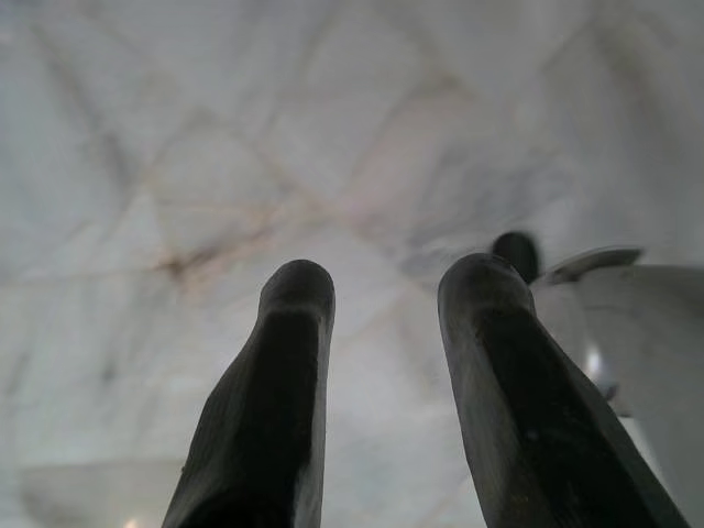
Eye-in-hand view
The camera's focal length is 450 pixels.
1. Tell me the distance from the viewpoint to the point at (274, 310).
In this image, the depth of the point at (274, 310) is roughly 7.9 cm.
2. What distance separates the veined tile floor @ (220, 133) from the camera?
From the viewpoint of this photo, the veined tile floor @ (220, 133) is 61.7 cm away.
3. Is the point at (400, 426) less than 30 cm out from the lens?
No
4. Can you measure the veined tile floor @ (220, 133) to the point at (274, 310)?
Straight-line distance, the veined tile floor @ (220, 133) to the point at (274, 310): 59.4 cm.
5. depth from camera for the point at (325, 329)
From the lens, the point at (325, 329) is about 8.5 cm away.
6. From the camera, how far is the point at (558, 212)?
The distance from the camera to the point at (558, 212) comes out to 57.3 cm.
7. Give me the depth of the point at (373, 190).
From the viewpoint of this photo, the point at (373, 190) is 59.8 cm away.
